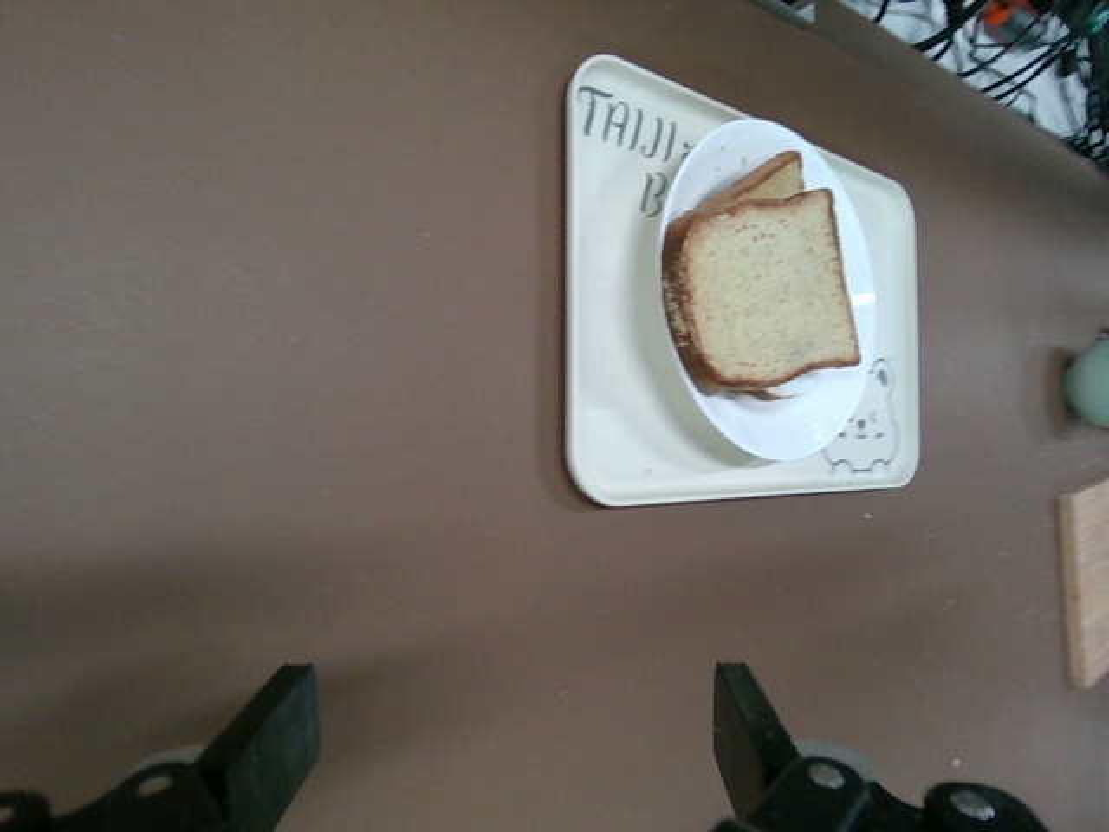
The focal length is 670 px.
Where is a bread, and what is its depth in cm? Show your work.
Pixel: (756, 299)
Endpoints: (740, 200), (772, 386)
Span in pixels = sqrt((772 - 740)^2 + (386 - 200)^2) = 189 px
Real span: about 11.0 cm
Depth = focal length * real span / span in pixels = 670 * 11.0 / 189 = 39.0 cm
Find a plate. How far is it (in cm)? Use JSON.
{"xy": [794, 425], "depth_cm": 48.9}
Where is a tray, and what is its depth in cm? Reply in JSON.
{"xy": [642, 442], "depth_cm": 41.2}
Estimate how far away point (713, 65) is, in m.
0.47
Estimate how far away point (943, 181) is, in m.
0.66
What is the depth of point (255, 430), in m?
0.29
